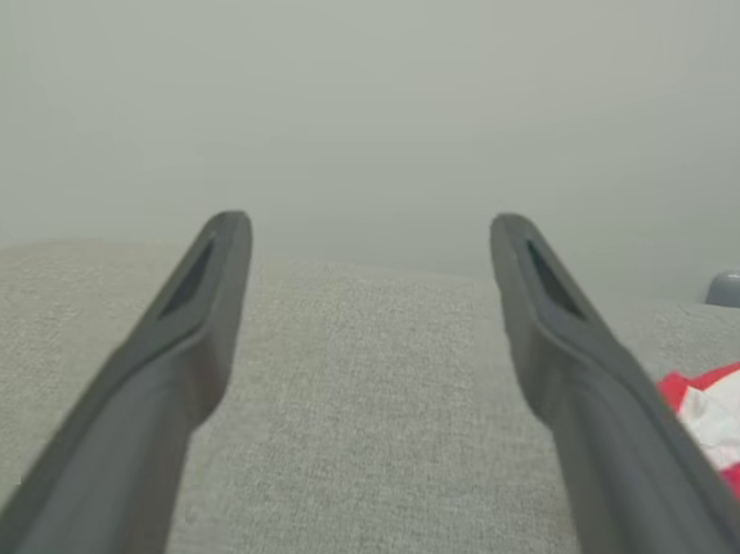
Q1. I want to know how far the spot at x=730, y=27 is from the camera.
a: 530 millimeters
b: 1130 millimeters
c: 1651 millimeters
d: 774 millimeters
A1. a

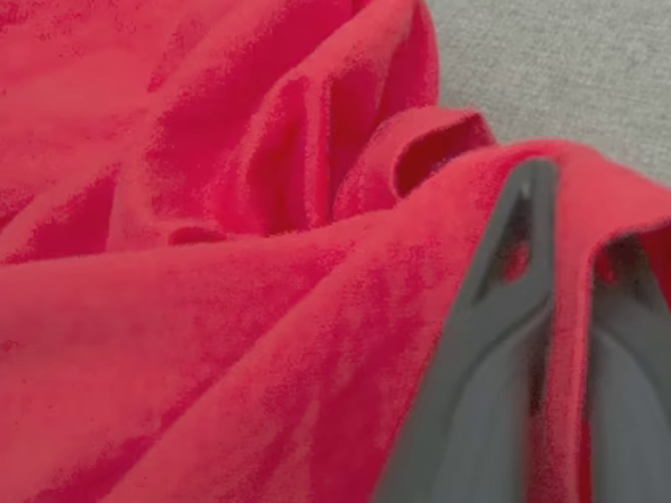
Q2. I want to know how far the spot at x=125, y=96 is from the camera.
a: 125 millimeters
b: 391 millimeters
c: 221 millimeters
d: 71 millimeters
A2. c

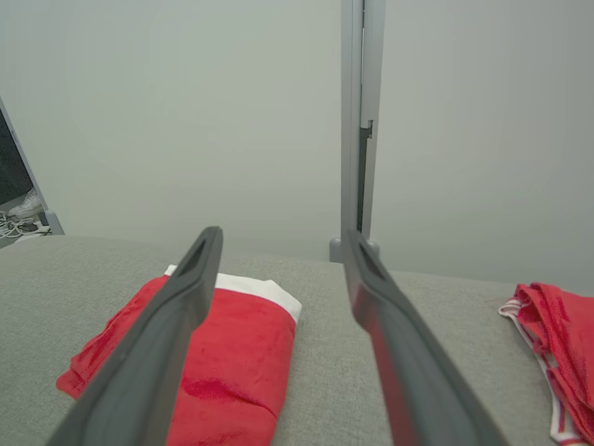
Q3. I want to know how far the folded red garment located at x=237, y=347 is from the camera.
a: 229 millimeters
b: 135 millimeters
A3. a

